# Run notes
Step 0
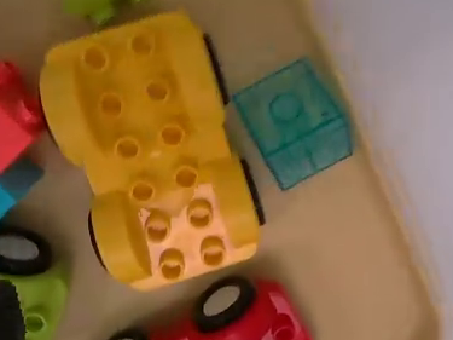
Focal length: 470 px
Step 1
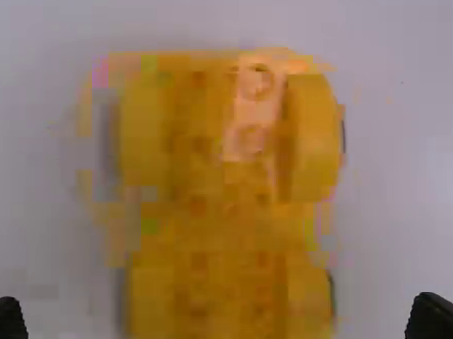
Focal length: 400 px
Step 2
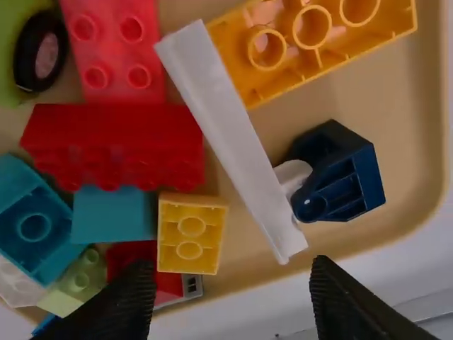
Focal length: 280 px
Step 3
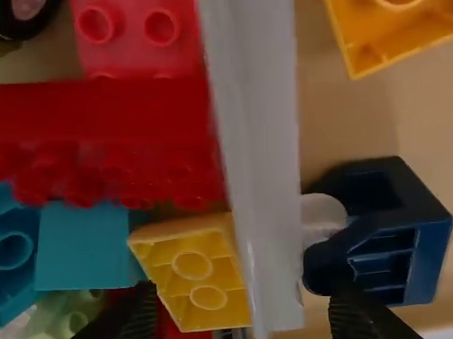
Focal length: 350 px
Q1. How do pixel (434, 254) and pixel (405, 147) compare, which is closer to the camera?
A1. pixel (434, 254)

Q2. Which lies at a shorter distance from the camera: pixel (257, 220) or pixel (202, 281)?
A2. I'd say pixel (257, 220).

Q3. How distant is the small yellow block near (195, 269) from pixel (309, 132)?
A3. About 5.5 centimetres apart.

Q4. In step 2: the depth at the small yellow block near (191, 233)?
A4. About 13.0 centimetres.

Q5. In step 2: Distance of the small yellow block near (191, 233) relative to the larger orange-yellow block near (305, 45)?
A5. That's roughly 9.2 centimetres.

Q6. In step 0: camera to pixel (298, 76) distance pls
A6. About 18.0 centimetres from the camera.

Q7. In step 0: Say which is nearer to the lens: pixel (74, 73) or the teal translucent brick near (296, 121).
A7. Pixel (74, 73) is nearer.

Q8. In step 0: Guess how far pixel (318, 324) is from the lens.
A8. 22.0 centimetres.

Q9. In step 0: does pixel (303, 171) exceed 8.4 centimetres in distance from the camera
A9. yes

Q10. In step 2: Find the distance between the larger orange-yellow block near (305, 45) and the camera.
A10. Around 9.7 centimetres.

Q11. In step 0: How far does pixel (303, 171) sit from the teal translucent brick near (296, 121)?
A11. 2.0 centimetres or so.

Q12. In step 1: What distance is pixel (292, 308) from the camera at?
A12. Looks like 10.7 centimetres.

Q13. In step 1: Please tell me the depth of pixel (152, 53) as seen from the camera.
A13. About 11.7 centimetres from the camera.

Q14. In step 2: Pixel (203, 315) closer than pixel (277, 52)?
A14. no

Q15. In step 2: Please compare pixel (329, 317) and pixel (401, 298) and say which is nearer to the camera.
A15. Pixel (329, 317) is in front.

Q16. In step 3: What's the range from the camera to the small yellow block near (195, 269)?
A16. Estimated at 10.9 centimetres.

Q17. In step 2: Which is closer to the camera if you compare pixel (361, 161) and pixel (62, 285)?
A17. Looks like pixel (361, 161).

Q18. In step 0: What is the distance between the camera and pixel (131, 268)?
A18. Depth: 16.6 centimetres.

